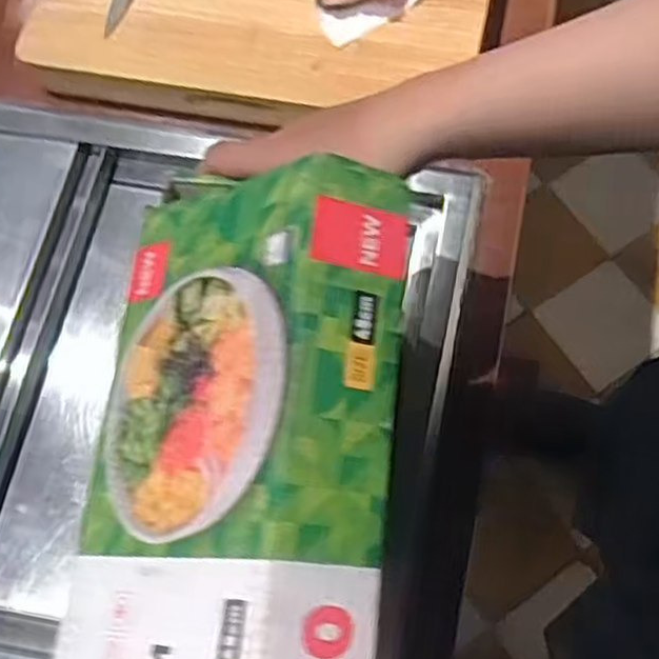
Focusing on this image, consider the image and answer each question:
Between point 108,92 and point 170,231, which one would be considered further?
point 108,92

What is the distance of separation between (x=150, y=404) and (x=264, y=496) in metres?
0.105

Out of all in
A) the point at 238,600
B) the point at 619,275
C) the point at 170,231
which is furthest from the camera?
the point at 619,275

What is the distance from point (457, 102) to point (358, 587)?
0.250 meters

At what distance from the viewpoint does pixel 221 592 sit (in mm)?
355

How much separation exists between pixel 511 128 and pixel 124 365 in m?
0.247

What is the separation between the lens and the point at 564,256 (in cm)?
149.1

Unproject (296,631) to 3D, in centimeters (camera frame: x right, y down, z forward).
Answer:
(-1.2, 12.4, 33.5)

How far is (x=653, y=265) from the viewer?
4.865 ft

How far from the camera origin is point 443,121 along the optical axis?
0.427 m

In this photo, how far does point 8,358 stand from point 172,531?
0.304 meters

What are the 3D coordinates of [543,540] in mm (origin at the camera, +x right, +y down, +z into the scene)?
(355, 349, 1287)

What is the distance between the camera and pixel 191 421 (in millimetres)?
405

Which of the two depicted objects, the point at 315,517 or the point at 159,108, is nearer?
the point at 315,517

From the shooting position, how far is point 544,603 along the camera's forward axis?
49.45 inches

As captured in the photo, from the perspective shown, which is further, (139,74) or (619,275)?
(619,275)

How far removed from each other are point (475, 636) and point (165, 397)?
992 mm

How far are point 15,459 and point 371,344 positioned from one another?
0.365 metres

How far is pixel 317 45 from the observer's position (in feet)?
2.164

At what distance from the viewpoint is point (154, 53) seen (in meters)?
0.673

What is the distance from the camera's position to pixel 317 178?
0.401 metres

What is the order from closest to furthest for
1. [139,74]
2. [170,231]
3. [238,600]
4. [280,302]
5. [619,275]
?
[238,600] → [280,302] → [170,231] → [139,74] → [619,275]

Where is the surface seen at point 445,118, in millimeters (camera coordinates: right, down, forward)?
(63, -114, 426)
